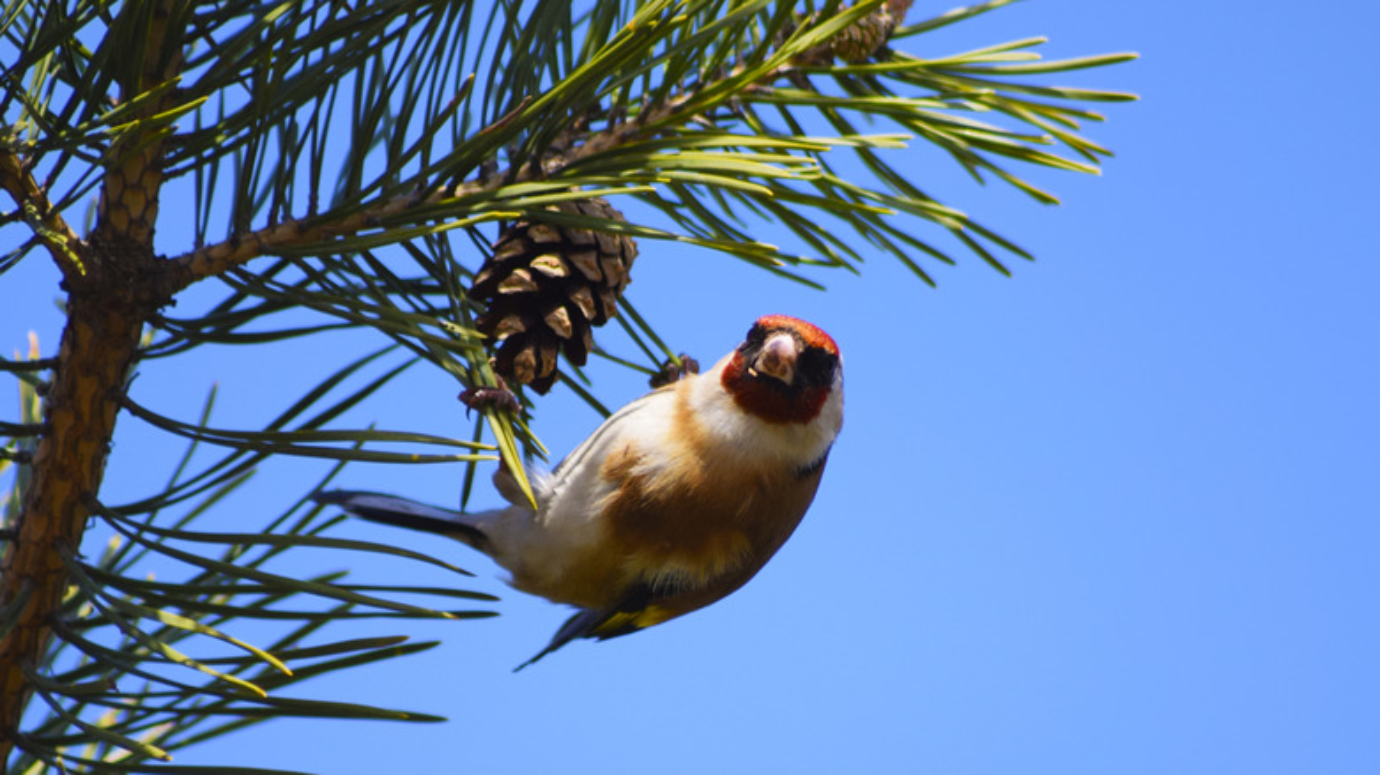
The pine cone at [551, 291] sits 0.362m from the camera.
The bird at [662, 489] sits 0.435m from the camera.
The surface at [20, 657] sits 0.366m from the camera.
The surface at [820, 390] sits 0.461m from the camera.
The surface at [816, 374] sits 0.461m from the camera.
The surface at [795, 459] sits 0.456m from the camera.
